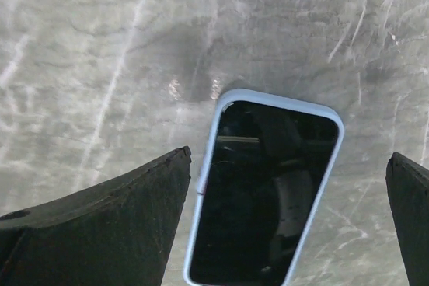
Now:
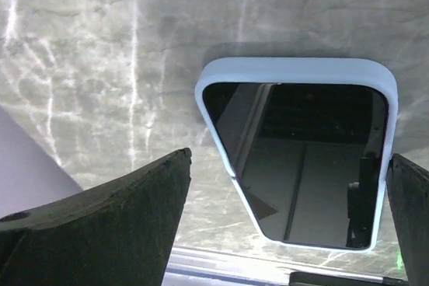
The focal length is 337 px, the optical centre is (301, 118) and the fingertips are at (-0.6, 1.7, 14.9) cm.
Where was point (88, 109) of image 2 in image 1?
[42, 155]
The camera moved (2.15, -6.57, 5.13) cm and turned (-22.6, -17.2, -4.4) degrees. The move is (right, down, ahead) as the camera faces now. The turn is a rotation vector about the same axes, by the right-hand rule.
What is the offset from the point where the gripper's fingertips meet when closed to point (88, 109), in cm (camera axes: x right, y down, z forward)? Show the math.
In image 1: (42, 155)
Lens distortion: small
Without the rotation = (42, 155) rotated by (22.6, 17.2, 4.4) degrees = (173, 9)
Shift in y = 9 - 109 = -100 px
Pixels from centre = 9 - 118 = -109 px
Depth = (focal length * move down - pixels from centre * move ahead) / shift = (337 * (-6.57) - (-109) * 5.13) / (-100) = (-2214.09 - (-559.17)) / (-100) = -1654.92 / (-100) = 16.5 cm
Right of the camera = (x - centre x) * depth / focal length = (88 - 301) * 16.5 / 337 = -10.4 cm
Down from the camera = (y - centre y) * depth / focal length = (109 - 118) * 16.5 / 337 = -0.4 cm
From the fingertips = (right, down, depth) - fingertips = (-10.4, -0.4, 16.5) - (-0.6, 1.7, 14.9) = (-9.8, -2.1, 1.6) cm
Between the fingers? no
